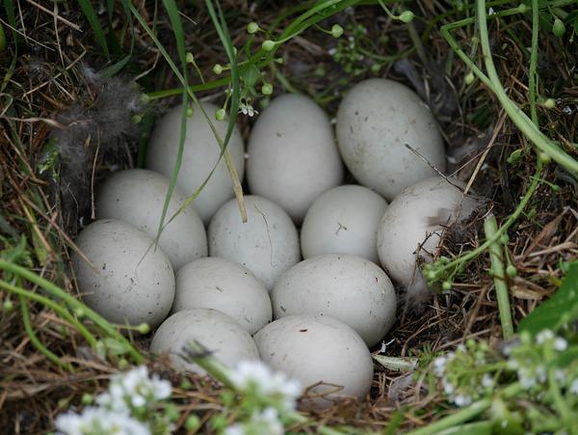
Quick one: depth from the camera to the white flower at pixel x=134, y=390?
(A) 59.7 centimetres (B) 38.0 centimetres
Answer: B
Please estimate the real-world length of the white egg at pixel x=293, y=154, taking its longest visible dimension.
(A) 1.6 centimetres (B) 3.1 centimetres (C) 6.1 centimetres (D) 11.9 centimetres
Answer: C
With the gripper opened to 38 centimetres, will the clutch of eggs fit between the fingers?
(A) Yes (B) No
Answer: A
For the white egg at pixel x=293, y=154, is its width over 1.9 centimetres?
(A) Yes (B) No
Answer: A
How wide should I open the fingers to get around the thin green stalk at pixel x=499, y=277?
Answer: 0.4 centimetres
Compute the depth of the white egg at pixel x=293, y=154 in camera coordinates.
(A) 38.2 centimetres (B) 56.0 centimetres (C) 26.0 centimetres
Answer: B
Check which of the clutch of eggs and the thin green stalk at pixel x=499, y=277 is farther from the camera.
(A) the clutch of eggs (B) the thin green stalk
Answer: A
